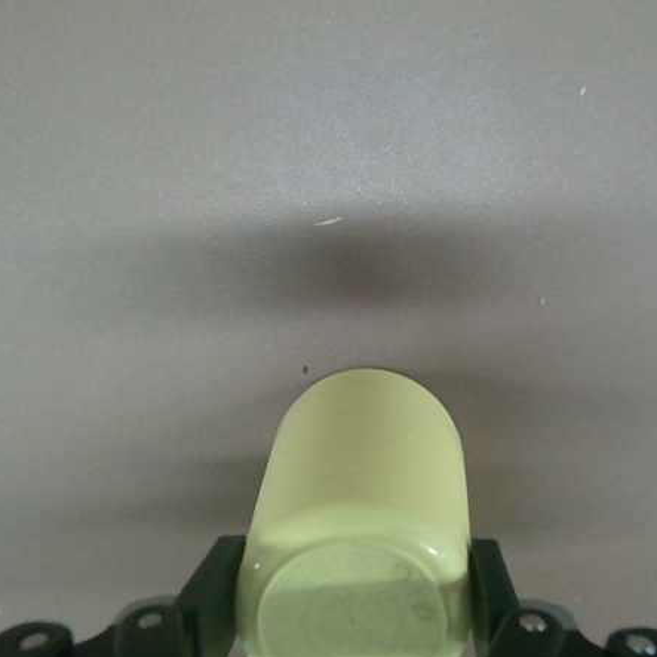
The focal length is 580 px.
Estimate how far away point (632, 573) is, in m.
0.22
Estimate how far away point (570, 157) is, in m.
0.19
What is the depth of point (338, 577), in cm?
12.9
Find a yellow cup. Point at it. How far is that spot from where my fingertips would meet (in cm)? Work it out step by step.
Where the fingertips would meet: at (361, 567), depth ≈ 16.4 cm
Yellow cup: at (355, 614), depth ≈ 13.1 cm
Ahead = object depth - fingertip depth = 13.1 - 16.4 = -3.3 cm
Right of the fingertips ≈ 0.1 cm
Down from the fingertips ≈ -0.1 cm
Total distance = √(ahead² + right² + down²) = √((-3.3)² + 0.1² + (-0.1)²) = 3.3 cm
